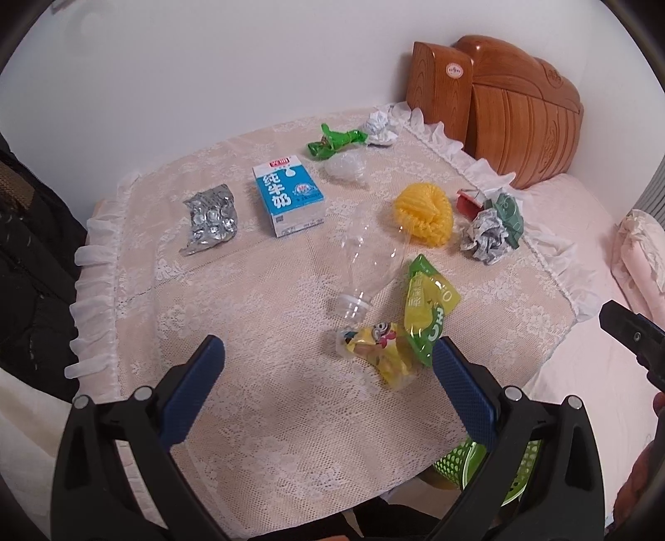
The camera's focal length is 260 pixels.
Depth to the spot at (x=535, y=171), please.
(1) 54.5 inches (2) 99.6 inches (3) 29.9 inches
(3)
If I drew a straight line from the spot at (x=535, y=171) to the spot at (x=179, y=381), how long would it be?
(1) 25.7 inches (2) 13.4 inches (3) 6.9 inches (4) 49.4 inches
(4)
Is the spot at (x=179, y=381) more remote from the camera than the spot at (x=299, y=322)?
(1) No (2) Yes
(1)
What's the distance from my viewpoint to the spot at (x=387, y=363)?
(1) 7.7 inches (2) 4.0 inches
(1)
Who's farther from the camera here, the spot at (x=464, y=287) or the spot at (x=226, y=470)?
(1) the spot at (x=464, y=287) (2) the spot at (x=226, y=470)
(1)
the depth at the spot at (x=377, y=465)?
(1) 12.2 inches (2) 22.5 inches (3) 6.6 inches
(3)
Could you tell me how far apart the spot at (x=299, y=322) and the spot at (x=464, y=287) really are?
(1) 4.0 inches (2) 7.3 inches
(2)
